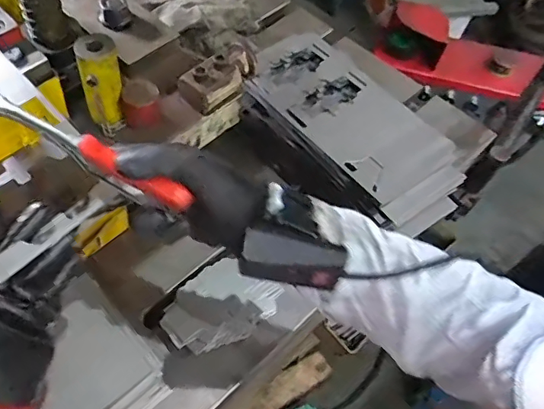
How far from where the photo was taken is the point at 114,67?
48.4 centimetres

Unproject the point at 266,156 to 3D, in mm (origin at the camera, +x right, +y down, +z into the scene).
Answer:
(-11, -68, 698)

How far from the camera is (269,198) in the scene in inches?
14.51

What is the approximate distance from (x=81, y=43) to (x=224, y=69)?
159mm

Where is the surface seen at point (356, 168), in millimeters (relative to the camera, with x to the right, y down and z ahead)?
(97, -44, 609)

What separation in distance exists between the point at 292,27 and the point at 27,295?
664 millimetres

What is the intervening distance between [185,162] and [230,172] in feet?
0.111

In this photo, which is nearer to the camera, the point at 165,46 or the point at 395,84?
the point at 165,46

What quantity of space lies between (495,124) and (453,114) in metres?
0.612

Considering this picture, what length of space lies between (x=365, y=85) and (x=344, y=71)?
0.039 metres

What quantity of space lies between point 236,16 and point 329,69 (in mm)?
191

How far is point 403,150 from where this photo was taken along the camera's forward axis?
0.687m

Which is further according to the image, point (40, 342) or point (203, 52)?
point (203, 52)

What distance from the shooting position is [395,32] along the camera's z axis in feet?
3.964

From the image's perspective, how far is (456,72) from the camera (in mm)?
1262

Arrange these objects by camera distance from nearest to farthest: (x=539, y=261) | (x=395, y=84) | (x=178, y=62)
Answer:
(x=178, y=62) < (x=395, y=84) < (x=539, y=261)

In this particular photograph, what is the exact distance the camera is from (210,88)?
542 millimetres

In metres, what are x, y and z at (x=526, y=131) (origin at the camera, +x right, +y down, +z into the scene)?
(0.613, -0.184, 1.322)

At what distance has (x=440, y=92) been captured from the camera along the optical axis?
1282 millimetres

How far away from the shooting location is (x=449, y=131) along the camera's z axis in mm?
798

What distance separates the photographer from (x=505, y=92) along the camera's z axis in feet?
4.053

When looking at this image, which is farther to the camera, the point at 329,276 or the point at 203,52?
the point at 203,52

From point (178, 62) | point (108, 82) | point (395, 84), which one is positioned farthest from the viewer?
point (395, 84)
